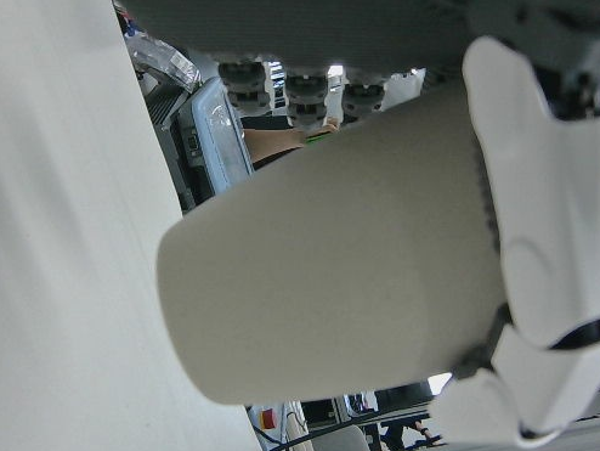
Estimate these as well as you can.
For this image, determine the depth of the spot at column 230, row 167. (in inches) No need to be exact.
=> 28 inches
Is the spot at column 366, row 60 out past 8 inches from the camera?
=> No
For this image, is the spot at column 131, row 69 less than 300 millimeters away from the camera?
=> No
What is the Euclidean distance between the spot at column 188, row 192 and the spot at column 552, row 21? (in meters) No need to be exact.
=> 0.59 meters
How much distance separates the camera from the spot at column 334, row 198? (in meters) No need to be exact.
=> 0.11 meters
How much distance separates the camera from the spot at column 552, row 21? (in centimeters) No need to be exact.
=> 7 centimeters
